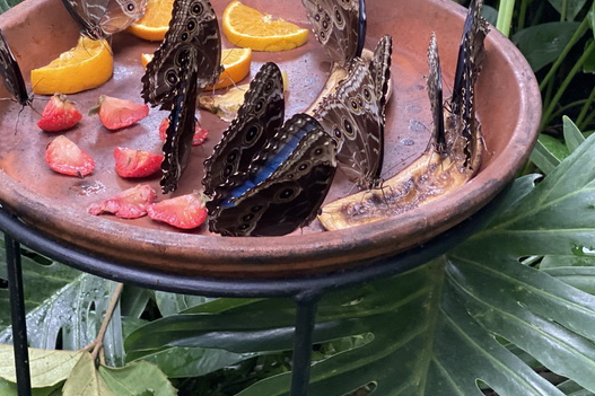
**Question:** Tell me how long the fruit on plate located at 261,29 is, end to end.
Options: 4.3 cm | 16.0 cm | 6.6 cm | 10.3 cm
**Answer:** 6.6 cm

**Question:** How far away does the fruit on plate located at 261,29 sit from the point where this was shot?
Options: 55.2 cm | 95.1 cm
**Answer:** 95.1 cm

